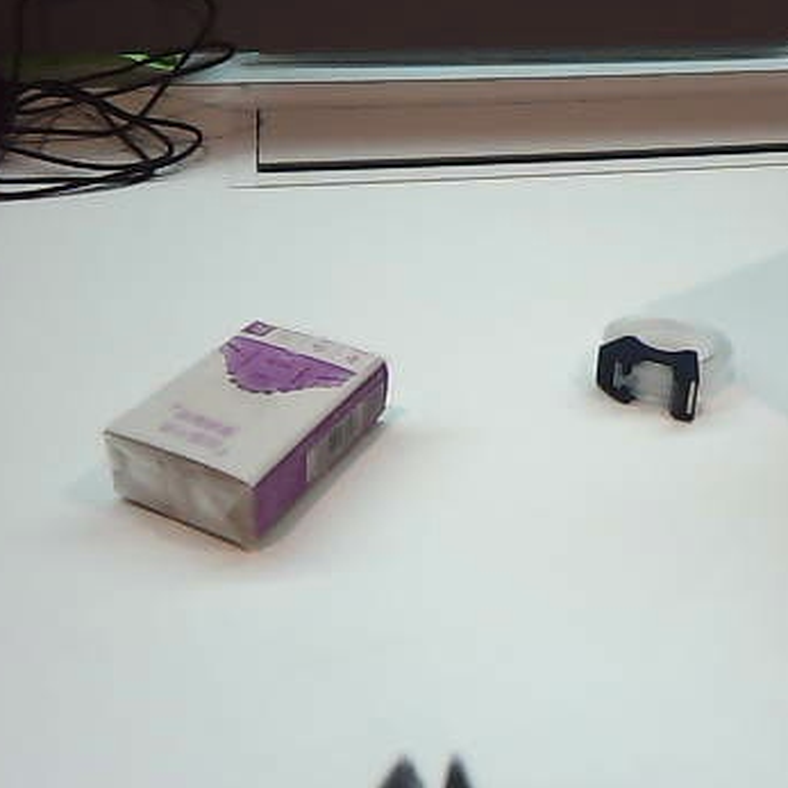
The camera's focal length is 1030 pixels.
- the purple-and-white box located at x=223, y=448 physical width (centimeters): 5.5
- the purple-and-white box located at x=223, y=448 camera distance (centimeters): 30.2
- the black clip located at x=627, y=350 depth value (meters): 0.376
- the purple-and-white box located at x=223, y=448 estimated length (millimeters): 79
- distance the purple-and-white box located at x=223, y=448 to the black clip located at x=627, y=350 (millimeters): 149
